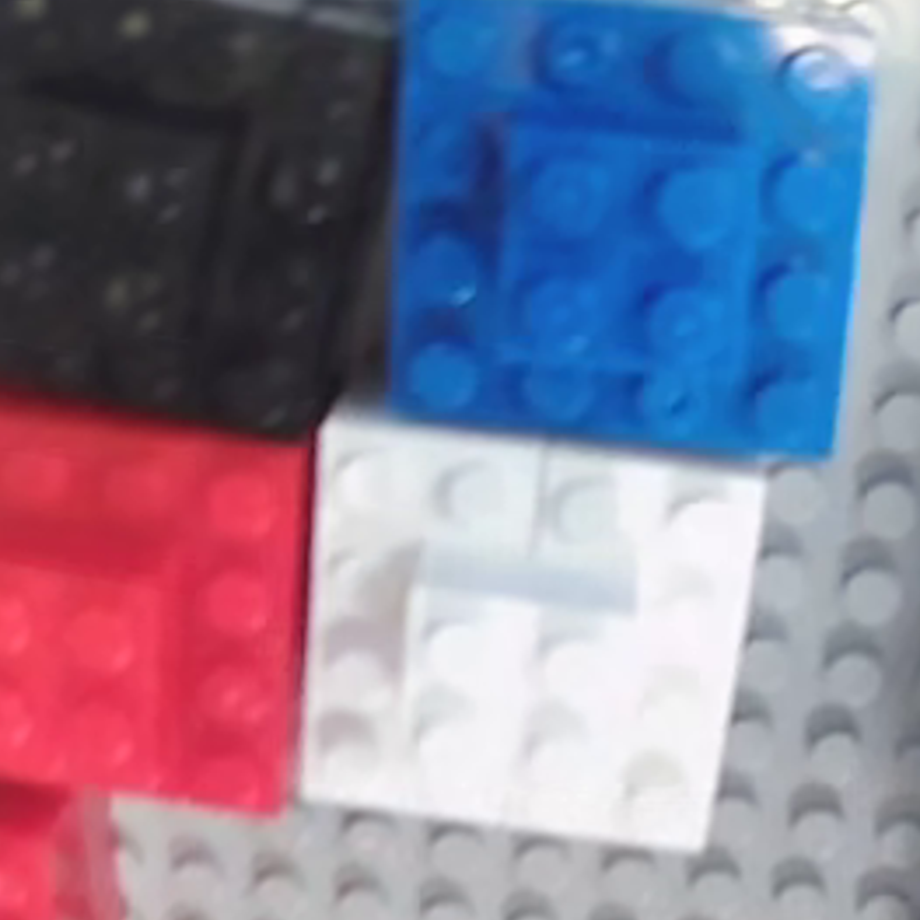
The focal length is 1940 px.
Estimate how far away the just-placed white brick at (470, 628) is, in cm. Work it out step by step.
Actual size ≈ 3.2 cm
Endpoints: (312, 607), (735, 664)
Apparent size = √((735 − 312)² + (664 − 607)²) = 427 px
Distance = focal length × actual size ÷ apparent size = 1940 × 3.2 ÷ 427 = 14.5 cm
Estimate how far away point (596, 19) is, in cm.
12.3
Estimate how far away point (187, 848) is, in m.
0.182
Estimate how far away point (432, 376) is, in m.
0.135
